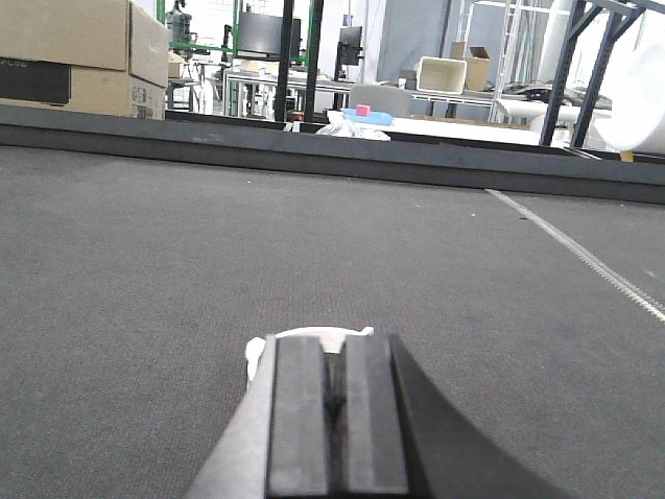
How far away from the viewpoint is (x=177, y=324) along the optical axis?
45.1 cm

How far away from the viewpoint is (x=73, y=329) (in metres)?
0.431

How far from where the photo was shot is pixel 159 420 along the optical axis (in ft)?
1.110

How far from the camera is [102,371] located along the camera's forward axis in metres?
0.383

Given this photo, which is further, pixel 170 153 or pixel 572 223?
pixel 170 153

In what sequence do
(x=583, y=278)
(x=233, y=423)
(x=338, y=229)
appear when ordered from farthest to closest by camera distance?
1. (x=338, y=229)
2. (x=583, y=278)
3. (x=233, y=423)

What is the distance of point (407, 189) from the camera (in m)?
0.955

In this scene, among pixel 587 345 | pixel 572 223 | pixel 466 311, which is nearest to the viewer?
pixel 587 345

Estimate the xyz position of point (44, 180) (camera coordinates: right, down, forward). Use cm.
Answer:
(-44.6, -10.8, 80.5)

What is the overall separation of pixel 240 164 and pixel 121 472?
0.787 meters

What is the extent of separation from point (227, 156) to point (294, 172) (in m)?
0.139

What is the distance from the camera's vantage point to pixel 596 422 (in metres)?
0.376

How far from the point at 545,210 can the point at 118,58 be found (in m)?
0.841

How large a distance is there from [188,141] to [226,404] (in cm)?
74.9

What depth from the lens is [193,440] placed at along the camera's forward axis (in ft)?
1.067

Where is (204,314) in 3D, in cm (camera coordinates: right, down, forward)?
(-11.6, 5.9, 47.0)

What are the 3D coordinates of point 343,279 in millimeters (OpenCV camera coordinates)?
(12, 33, 566)

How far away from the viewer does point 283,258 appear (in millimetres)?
608

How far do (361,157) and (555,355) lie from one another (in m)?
0.660

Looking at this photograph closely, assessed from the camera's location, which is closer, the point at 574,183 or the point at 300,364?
the point at 300,364

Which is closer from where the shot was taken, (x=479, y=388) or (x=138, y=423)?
(x=138, y=423)

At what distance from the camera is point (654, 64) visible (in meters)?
1.770

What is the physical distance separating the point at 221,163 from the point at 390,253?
504mm
